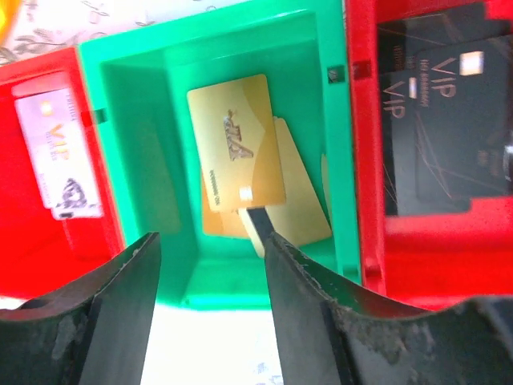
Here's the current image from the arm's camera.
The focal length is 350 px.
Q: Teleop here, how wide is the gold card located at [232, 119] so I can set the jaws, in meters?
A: Somewhere near 0.053 meters.
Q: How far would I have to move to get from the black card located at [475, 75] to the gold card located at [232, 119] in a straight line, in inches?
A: Around 5.4 inches, point to point.
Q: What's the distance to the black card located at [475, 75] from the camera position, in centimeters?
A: It's 18.3 centimeters away.
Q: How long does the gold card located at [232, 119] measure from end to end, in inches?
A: It's about 3.3 inches long.
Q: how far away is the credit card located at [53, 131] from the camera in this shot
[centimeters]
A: Around 25.7 centimeters.
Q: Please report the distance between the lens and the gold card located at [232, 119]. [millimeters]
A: It's about 229 millimeters away.
